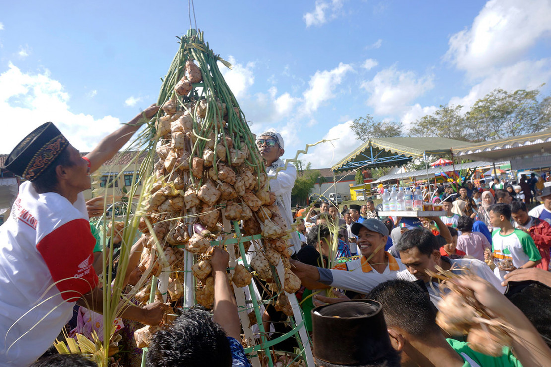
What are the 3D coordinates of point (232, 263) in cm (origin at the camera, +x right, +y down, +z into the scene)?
(-28, 51, 200)

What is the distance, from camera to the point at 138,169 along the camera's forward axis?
206 cm

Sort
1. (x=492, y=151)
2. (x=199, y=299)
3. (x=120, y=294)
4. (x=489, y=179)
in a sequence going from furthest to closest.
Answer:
(x=489, y=179)
(x=492, y=151)
(x=199, y=299)
(x=120, y=294)

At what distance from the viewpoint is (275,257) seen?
1854 millimetres

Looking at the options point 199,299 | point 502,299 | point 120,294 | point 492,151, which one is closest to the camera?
point 502,299

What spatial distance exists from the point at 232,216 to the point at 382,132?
129ft

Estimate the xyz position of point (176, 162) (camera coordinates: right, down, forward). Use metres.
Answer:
(-0.60, -0.13, 1.89)

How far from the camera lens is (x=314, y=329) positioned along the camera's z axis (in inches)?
53.5

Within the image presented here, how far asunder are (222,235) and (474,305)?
53.2 inches

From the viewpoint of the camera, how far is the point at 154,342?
125cm

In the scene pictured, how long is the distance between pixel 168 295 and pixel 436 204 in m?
3.75

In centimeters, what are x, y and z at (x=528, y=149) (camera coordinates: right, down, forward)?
(1020, -139, 1255)

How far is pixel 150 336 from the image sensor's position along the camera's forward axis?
5.49 ft

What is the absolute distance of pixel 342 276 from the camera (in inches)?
90.0

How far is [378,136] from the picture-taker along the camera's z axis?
38.0m

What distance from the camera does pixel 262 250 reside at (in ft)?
6.46

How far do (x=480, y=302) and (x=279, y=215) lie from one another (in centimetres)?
118

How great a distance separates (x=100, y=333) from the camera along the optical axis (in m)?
2.42

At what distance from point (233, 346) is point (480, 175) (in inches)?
1177

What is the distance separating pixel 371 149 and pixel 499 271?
9044 millimetres

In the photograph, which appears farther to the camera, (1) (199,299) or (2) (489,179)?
(2) (489,179)
